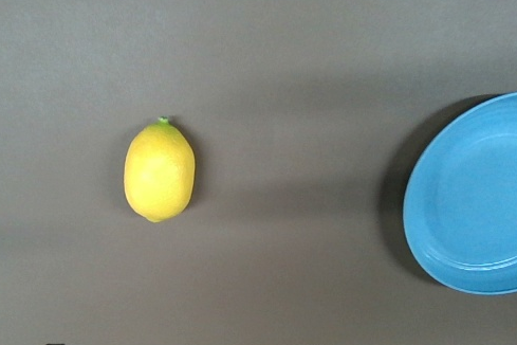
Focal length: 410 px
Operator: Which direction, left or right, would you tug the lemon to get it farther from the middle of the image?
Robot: left
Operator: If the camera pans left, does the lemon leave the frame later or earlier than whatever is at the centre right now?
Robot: later
